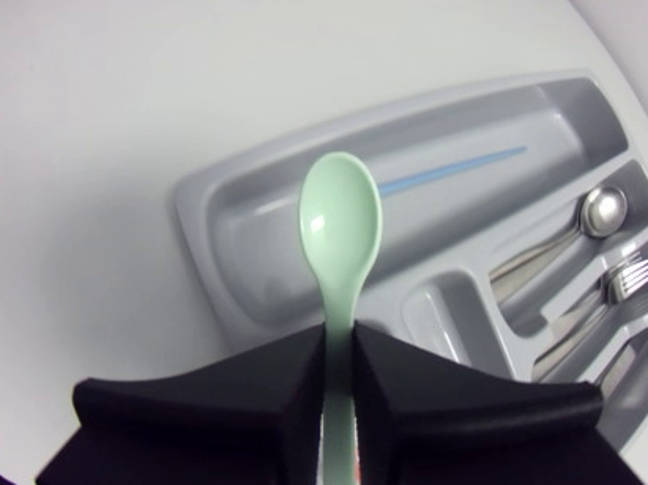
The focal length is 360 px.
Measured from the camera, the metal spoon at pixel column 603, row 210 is 239 mm away.
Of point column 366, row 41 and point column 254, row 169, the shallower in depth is point column 254, row 169.
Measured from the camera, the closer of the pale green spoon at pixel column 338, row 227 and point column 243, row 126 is the pale green spoon at pixel column 338, row 227.
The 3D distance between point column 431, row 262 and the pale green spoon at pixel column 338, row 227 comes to 85 mm.
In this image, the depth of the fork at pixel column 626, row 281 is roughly 237 mm.
